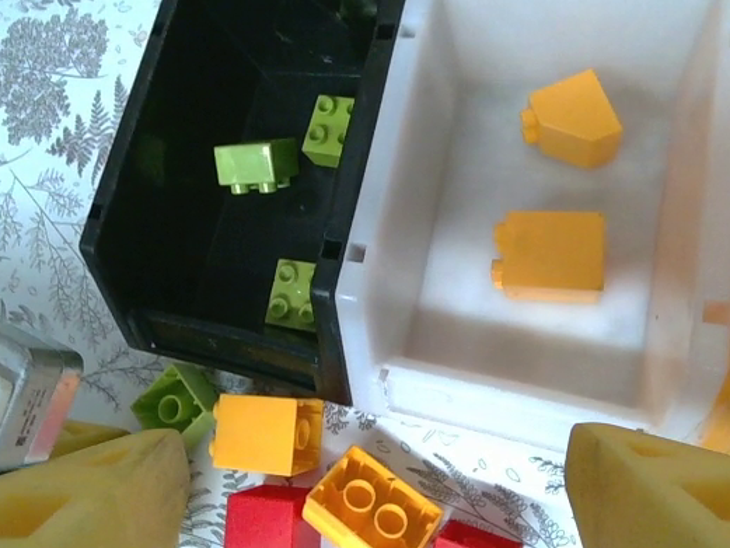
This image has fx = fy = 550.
> Which is the narrower of the two in the real world, the orange-yellow brick at x=268, y=433 or the black container at x=248, y=41?
orange-yellow brick
> Determine whether the orange-yellow brick at x=268, y=433 is down or up from the black container at x=248, y=41 in the image.
down
> Assess: is the lime green lego at x=261, y=166 narrow enough for a finger spread of 0.009 metres? Return a boolean.
false
> Which vertical direction in the frame gets the lime green lego at x=261, y=166 over to the black container at x=248, y=41?
up
